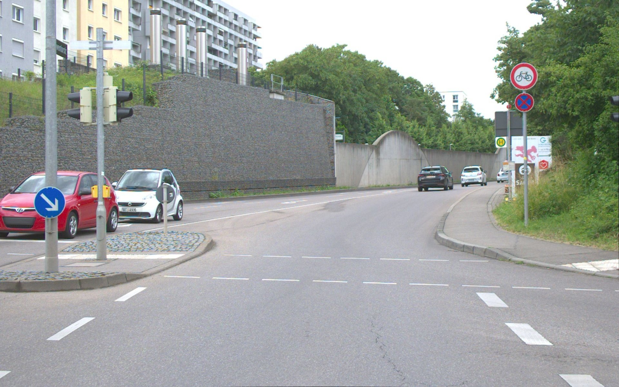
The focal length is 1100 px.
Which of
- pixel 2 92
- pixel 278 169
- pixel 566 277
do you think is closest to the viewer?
pixel 566 277

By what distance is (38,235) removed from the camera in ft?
77.7

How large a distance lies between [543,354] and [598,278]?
24.3 feet

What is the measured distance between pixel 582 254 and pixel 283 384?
1233cm

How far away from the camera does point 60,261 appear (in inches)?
685

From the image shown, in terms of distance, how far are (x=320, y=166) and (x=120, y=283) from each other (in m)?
58.0

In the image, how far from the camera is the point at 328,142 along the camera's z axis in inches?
2918

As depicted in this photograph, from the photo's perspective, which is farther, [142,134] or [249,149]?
[249,149]

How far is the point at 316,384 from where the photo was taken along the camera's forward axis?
7.99m

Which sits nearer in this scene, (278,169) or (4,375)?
(4,375)

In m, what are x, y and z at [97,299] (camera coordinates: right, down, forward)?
(-2.44, 1.26, 12.83)

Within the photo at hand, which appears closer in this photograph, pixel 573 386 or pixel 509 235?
pixel 573 386

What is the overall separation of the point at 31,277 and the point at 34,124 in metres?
27.4

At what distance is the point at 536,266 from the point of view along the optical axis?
18.4 meters

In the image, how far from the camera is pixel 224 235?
24327 mm

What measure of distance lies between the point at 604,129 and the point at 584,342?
54.2 feet

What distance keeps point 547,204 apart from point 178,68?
34.5 m

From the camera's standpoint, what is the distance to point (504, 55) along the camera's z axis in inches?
1802

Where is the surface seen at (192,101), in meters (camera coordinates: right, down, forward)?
(-5.65, -4.32, 54.45)

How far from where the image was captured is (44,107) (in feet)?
143

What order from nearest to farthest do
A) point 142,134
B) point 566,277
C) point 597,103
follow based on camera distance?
point 566,277, point 597,103, point 142,134

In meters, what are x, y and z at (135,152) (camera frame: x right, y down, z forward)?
(-7.39, -1.60, 47.59)

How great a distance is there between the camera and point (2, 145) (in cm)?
3751
